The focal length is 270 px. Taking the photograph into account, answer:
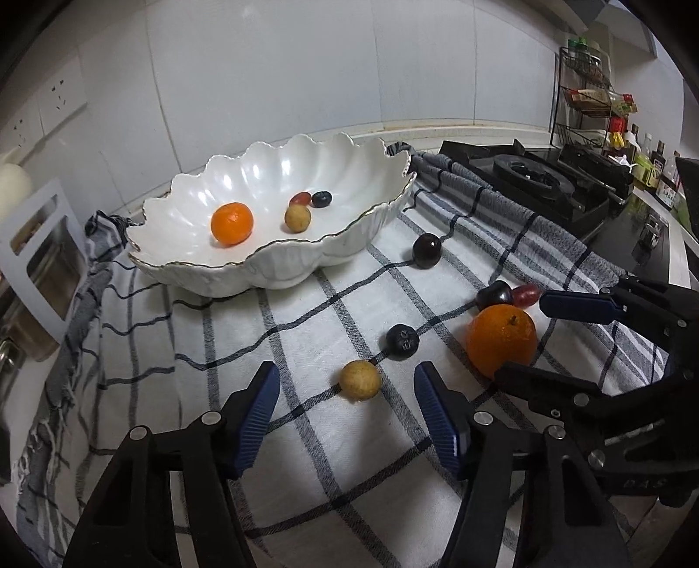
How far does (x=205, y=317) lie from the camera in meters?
0.198

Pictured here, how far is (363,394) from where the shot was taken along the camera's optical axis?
0.453 ft

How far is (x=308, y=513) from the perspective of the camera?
102 mm

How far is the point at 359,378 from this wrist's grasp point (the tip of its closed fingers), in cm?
1.3

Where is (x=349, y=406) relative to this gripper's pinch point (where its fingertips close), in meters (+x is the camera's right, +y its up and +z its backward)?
(0.002, -0.028, -0.014)

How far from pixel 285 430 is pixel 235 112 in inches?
15.19

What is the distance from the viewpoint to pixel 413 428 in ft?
0.431

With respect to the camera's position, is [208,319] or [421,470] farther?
[208,319]

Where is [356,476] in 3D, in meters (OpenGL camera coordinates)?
(0.005, -0.092, -0.116)

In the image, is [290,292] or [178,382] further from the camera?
[290,292]

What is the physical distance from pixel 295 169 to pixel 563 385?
1.192 ft

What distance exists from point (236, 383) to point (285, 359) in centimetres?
3.7

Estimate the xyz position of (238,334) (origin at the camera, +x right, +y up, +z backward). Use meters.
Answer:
(-0.079, -0.027, -0.184)

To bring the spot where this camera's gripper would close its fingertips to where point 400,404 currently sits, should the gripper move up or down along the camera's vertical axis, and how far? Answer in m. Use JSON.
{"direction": "down", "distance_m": 0.026}

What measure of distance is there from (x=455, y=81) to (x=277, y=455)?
63.4 centimetres

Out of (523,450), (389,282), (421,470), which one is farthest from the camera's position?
(389,282)

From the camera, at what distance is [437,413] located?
83 mm

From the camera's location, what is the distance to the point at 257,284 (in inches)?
6.54

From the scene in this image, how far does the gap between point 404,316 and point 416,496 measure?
0.118 m

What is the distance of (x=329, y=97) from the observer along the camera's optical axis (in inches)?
13.01

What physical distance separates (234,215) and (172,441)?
0.717 feet

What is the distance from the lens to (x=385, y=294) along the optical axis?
200 millimetres

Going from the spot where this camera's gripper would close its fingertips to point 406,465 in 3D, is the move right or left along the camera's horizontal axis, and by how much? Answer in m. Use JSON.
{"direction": "right", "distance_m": 0.032}

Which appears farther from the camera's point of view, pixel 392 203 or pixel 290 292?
pixel 290 292

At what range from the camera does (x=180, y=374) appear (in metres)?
0.149

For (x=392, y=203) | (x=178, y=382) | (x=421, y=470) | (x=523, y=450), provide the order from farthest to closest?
(x=392, y=203), (x=178, y=382), (x=421, y=470), (x=523, y=450)

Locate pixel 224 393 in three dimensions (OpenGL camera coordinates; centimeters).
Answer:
(-7.8, -6.2, -15.3)
